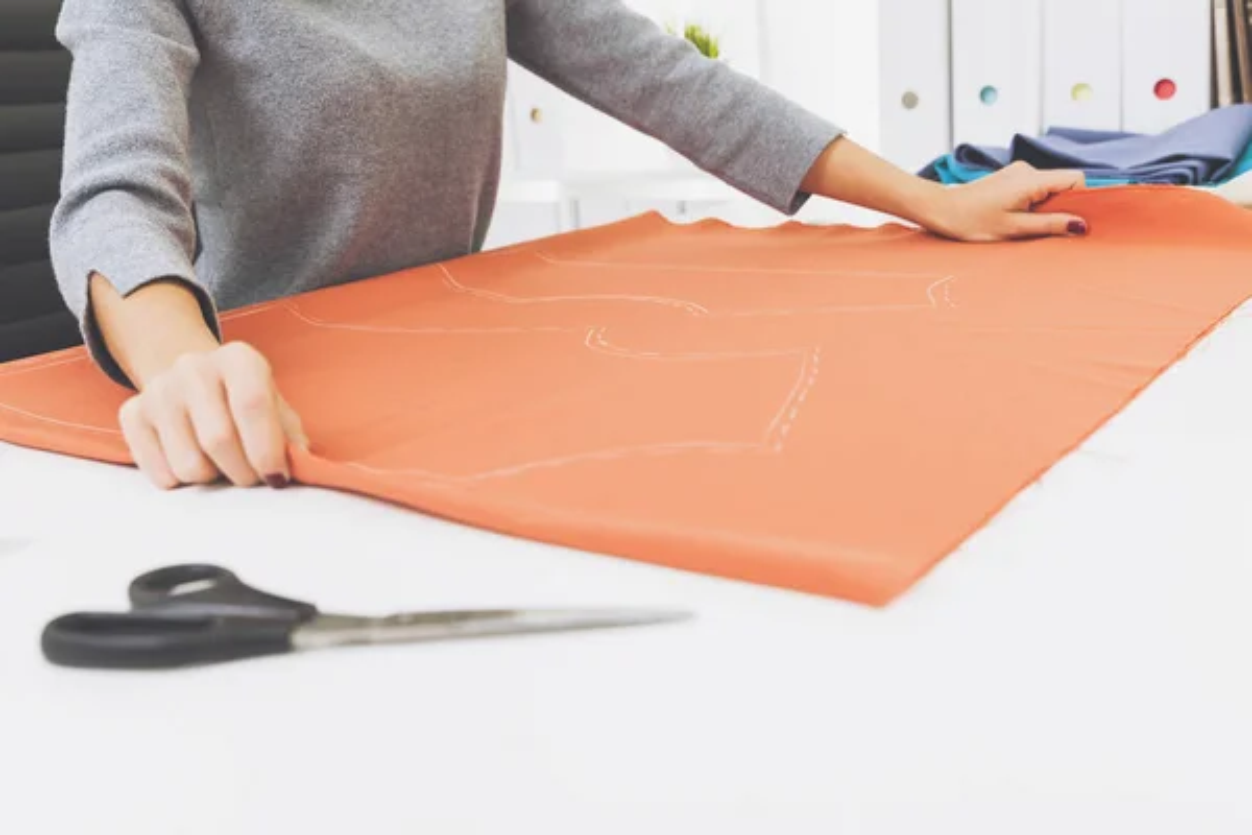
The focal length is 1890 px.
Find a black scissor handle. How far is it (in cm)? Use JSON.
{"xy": [159, 639], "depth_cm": 68.5}
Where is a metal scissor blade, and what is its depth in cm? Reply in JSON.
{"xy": [468, 627], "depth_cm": 69.0}
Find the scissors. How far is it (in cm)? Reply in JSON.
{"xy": [268, 627], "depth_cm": 69.1}
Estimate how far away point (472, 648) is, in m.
0.690
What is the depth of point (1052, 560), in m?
0.729
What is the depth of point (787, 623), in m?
0.693
